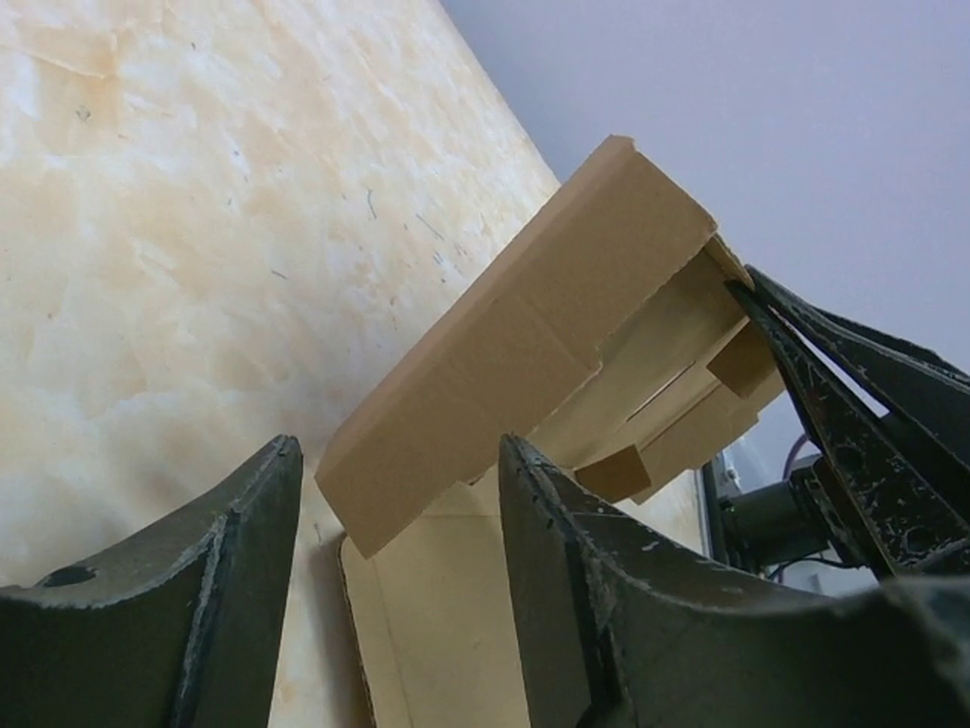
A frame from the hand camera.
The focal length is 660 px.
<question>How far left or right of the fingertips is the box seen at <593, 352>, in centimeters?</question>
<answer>right: 5.1</answer>
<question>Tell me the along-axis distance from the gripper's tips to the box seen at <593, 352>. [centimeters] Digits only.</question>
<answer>3.1</answer>
